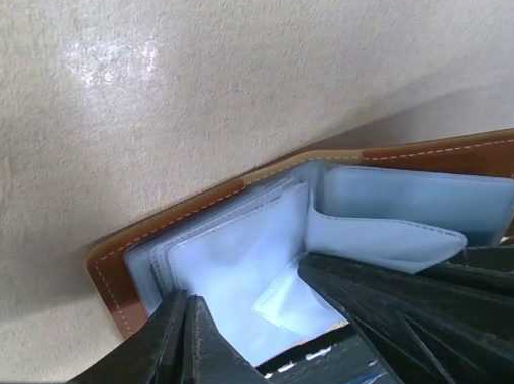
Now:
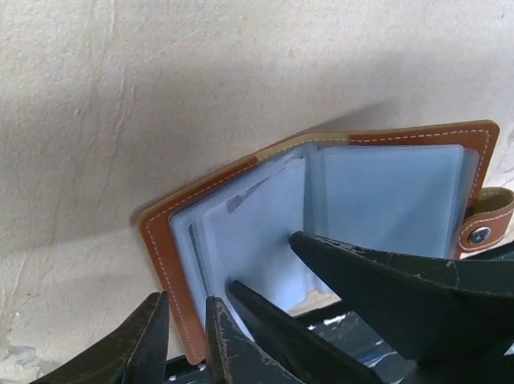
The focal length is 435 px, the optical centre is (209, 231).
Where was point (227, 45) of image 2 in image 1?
[139, 89]
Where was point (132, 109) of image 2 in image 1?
[12, 185]
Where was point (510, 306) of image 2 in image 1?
moved
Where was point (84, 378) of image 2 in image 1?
on the gripper
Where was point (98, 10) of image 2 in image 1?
out of view
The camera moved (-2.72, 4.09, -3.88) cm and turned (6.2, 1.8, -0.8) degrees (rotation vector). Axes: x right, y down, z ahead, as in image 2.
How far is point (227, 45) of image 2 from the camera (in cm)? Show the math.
Same point in image 1: (139, 89)
Lens distortion: small
With the camera's turn undone = (139, 89) rotated by (-6.2, -1.8, 0.8) degrees = (129, 138)
Disparity in x = 129 − 227 = -98 px
Pixels from centre = 129 − 209 = -80 px
Depth = (focal length × move right − pixels from centre × move ahead) / disparity = (435 × (-2.72) − (-80) × (-3.88)) / (-98) = (-1183.2 − 310.4) / (-98) = -1493.6 / (-98) = 15.2 cm
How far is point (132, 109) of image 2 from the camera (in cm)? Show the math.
Same point in image 1: (12, 185)
Lens distortion: small
With the camera's turn undone = (12, 185) rotated by (-6.2, -1.8, 0.8) degrees = (-3, 229)
Disparity in x = -3 − 132 = -135 px
Pixels from centre = -3 − 209 = -212 px
Depth = (focal length × move right − pixels from centre × move ahead) / disparity = (435 × (-2.72) − (-212) × (-3.88)) / (-135) = (-1183.2 − 822.56) / (-135) = -2005.76 / (-135) = 14.9 cm
